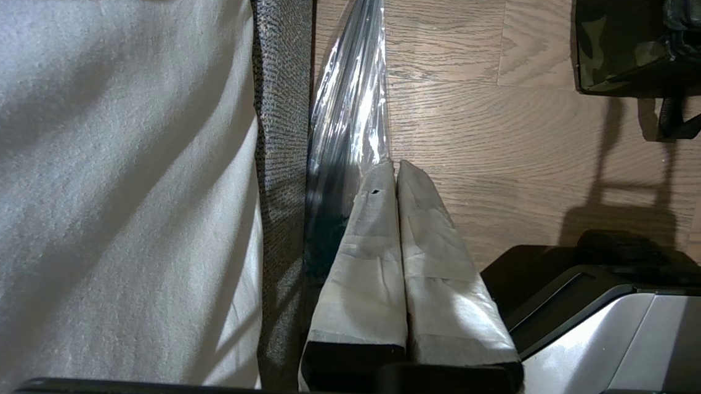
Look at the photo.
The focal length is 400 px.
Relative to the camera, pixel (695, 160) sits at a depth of 581 millimetres.
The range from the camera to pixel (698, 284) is 397 millimetres.
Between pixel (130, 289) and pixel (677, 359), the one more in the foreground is pixel (130, 289).
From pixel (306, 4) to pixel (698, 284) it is 488 millimetres.
